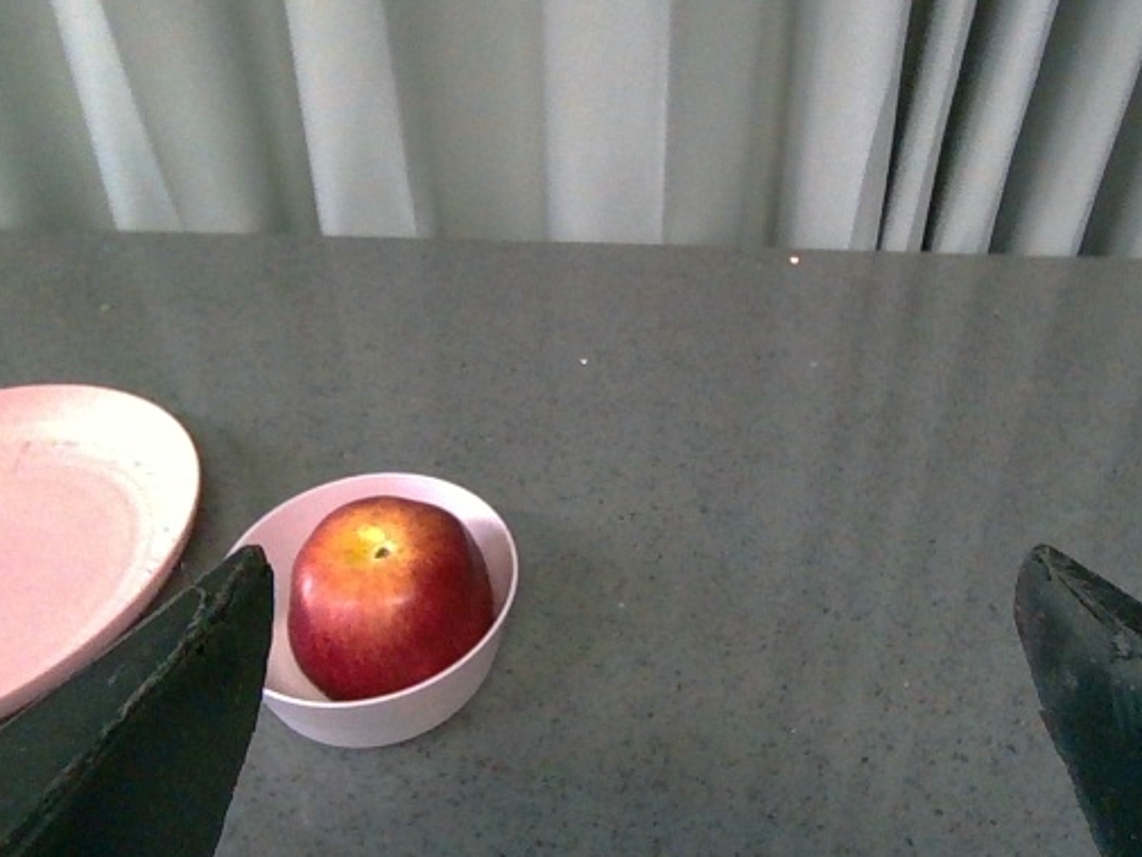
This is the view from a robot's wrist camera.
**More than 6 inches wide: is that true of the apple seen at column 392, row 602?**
Nope.

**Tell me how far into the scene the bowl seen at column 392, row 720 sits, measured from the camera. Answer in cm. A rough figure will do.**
34 centimeters.

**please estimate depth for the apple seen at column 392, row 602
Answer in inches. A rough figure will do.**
13 inches.

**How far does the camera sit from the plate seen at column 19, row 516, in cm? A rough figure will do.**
46 centimeters.

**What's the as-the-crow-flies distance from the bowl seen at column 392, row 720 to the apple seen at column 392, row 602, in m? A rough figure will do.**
0.05 meters.

